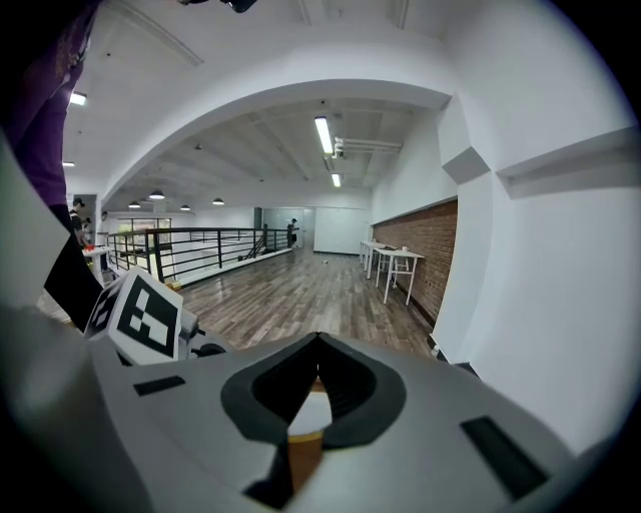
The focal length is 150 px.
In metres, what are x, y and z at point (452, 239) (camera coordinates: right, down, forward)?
(1.383, -0.211, 1.264)

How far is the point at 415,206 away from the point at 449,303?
4.887ft

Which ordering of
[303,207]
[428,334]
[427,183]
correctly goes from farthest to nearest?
[303,207] → [427,183] → [428,334]

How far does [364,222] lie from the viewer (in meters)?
5.465

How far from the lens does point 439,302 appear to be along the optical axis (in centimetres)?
139.9

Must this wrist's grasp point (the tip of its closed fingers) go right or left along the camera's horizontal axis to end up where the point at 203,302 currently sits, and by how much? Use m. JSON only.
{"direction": "left", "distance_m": 1.550}

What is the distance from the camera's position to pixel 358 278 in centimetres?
327.8

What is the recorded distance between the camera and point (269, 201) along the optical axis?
530.5 centimetres

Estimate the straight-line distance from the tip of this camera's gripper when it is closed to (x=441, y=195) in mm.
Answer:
1890

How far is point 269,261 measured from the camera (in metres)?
4.510

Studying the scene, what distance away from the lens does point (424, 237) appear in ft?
6.174

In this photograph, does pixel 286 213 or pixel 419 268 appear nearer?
pixel 419 268

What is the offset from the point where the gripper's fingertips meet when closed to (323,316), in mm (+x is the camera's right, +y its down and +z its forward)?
(55, 602, 1603)

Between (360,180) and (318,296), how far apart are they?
4.775 meters

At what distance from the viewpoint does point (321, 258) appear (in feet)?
17.751

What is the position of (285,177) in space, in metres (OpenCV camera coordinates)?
(-1.230, -3.077, 5.166)

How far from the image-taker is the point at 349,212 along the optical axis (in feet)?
17.882

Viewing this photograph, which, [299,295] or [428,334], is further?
[299,295]

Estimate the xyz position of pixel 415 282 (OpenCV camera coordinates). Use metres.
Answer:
(1.458, 0.331, 2.056)

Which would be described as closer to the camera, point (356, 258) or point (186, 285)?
point (186, 285)

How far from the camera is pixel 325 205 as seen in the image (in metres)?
5.374

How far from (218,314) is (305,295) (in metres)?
1.230

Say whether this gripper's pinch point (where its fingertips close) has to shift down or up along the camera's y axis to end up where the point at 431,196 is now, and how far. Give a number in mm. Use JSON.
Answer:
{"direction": "up", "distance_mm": 805}

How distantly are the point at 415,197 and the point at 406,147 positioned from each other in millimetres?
1069

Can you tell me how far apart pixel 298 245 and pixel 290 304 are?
12.605 ft

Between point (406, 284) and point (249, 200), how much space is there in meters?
5.690

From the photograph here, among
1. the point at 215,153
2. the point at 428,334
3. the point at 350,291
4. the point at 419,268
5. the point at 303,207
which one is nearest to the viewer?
the point at 428,334
